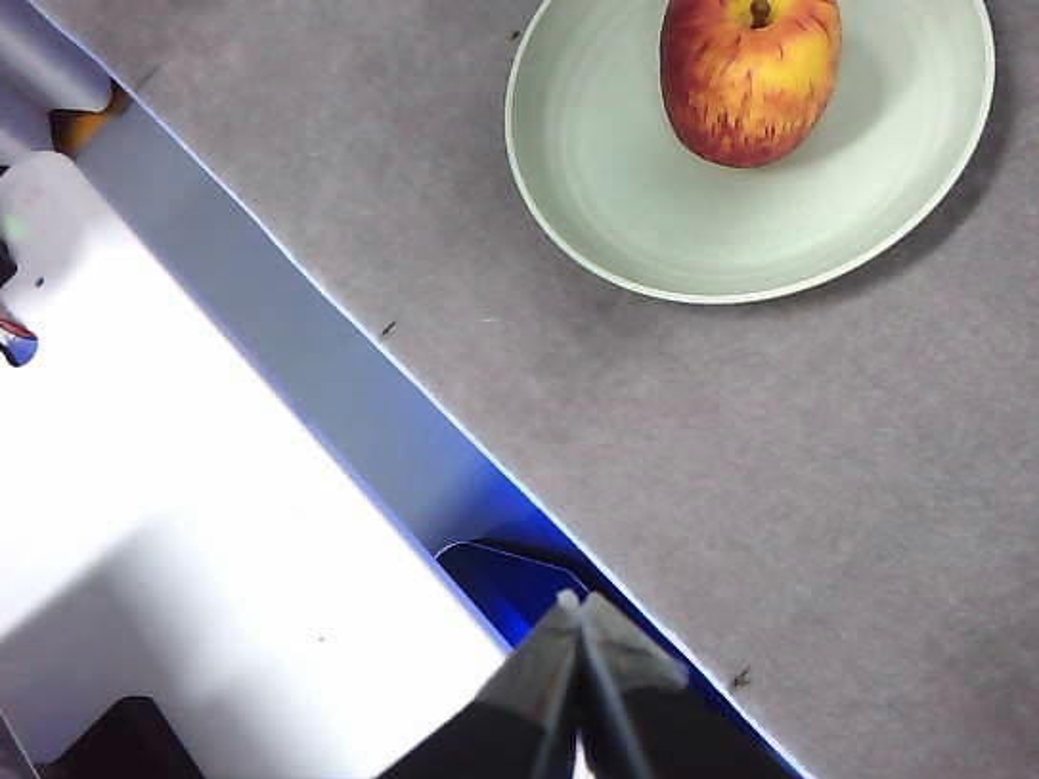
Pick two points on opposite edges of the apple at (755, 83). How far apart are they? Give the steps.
Real span ≈ 6.5 cm
Opposite edges: (663, 83), (835, 83)
Span in the image = 835 - 663 = 172 px
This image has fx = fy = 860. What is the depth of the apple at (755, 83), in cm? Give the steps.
Distance = focal length * real span / span in the image = 860 * 6.5 / 172 = 32.5 cm
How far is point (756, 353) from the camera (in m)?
0.356
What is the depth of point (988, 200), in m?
0.349
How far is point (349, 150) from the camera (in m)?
0.429
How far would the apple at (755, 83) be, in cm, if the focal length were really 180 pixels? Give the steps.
Distance = focal length * real span / span in the image = 180 * 6.5 / 172 = 6.8 cm
